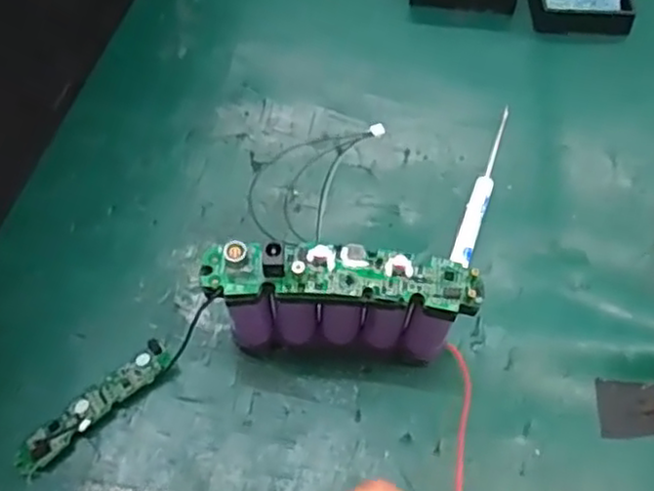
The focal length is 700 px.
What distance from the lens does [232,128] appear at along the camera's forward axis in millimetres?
434

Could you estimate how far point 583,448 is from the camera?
1.142 feet

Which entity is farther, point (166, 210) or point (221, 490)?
point (166, 210)

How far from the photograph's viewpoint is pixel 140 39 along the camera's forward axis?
46.2cm

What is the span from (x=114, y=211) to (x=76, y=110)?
0.075 meters

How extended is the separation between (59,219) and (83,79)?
0.096 meters

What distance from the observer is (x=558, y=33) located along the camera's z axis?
1.576 ft

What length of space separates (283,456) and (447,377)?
0.298ft

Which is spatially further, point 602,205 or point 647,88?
point 647,88

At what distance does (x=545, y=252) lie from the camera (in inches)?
15.44

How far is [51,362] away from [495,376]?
22.4cm

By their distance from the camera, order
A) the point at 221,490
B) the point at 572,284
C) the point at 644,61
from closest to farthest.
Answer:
1. the point at 221,490
2. the point at 572,284
3. the point at 644,61

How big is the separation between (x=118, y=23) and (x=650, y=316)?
38.0 centimetres

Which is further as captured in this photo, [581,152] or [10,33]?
[581,152]

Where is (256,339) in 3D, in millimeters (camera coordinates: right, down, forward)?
(-35, 46, 356)

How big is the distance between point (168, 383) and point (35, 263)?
0.328 ft

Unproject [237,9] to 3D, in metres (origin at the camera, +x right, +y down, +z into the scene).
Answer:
(-0.062, -0.166, 0.486)

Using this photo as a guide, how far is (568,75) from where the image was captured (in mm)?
465

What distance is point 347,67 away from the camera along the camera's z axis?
464mm

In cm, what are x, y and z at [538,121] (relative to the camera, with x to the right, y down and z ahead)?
(13.9, -8.1, 44.3)

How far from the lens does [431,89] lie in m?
0.457

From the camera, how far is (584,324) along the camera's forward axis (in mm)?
371

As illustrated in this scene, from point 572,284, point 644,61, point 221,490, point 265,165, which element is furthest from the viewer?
point 644,61
